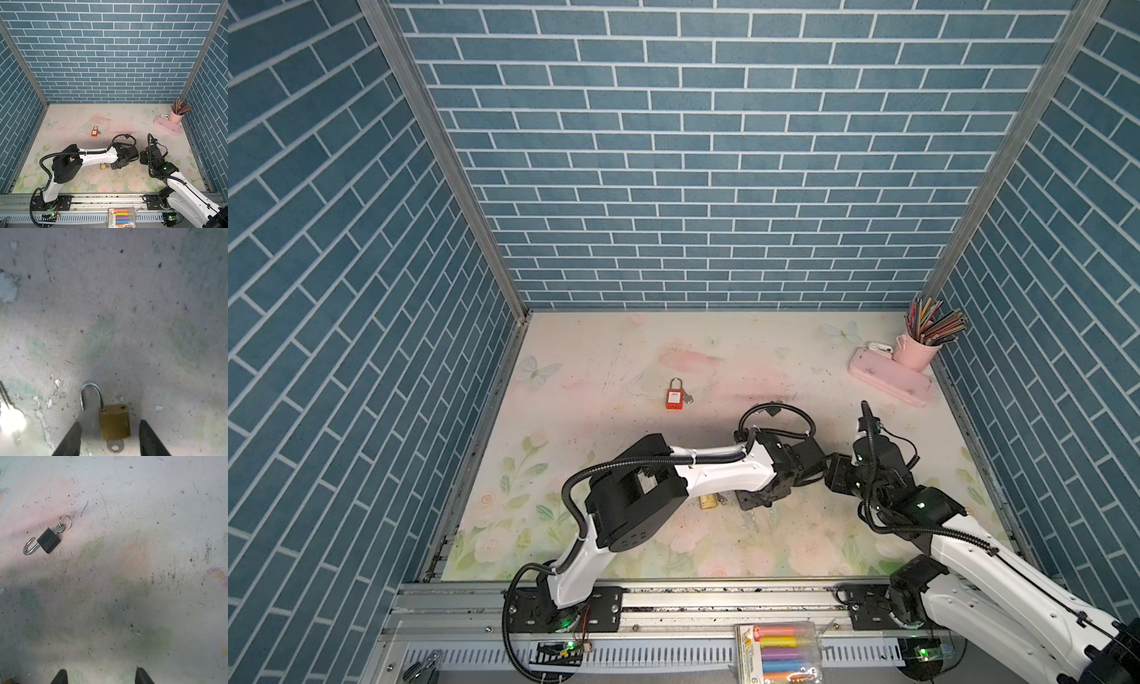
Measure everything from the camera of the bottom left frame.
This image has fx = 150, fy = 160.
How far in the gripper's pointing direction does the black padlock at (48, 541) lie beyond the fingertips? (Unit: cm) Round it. 18 cm
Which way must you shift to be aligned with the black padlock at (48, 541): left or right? Left
